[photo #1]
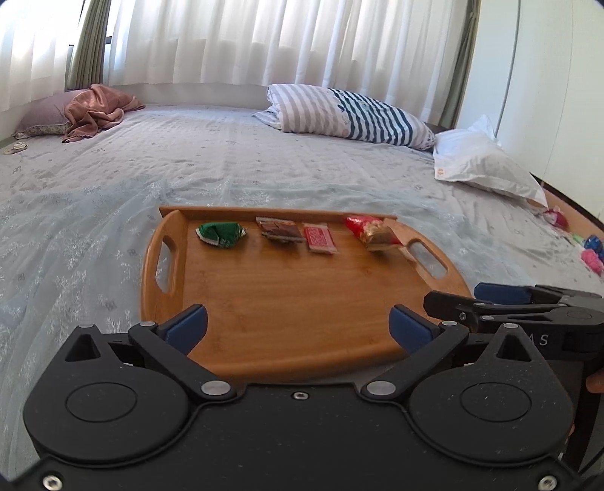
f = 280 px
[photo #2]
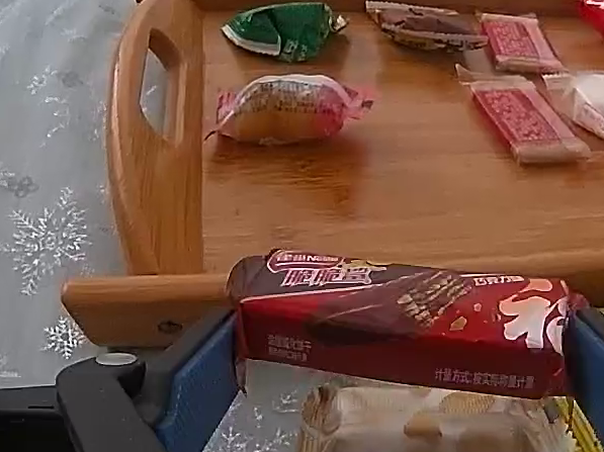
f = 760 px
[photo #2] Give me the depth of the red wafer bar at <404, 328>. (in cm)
Somewhere near 13.8 centimetres.
